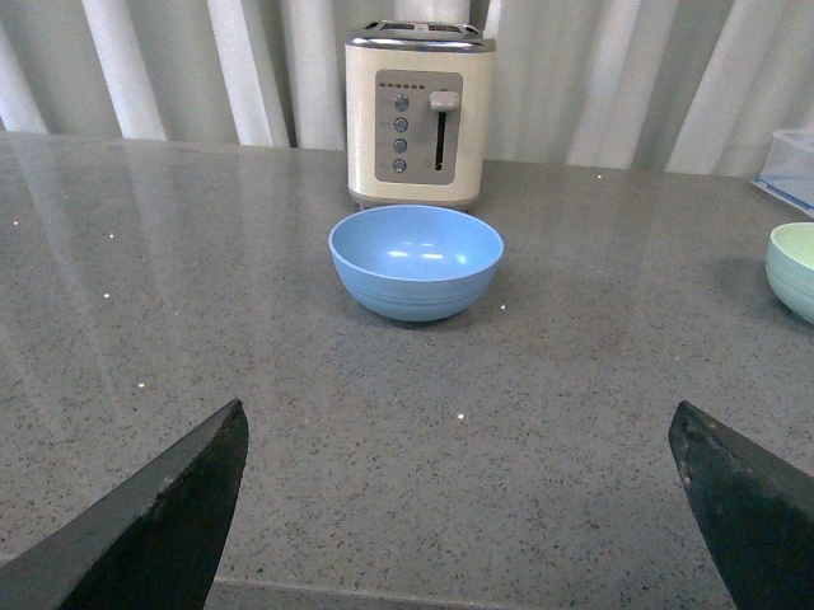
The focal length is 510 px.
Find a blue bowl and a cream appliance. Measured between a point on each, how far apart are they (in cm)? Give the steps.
Blue bowl: pixel (416, 263), depth: about 45.9 cm
Cream appliance: pixel (420, 76), depth: about 48.9 cm
Gap across the image: about 18.4 cm
Depth gap = 48.9 - 45.9 = 3.0 cm
Total distance = sqrt(gap across the image^2 + depth gap^2) = sqrt(18.4^2 + 3.0^2) = 18.6 cm
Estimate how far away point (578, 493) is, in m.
0.264
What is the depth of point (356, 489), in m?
0.262
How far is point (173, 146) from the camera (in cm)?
78.5
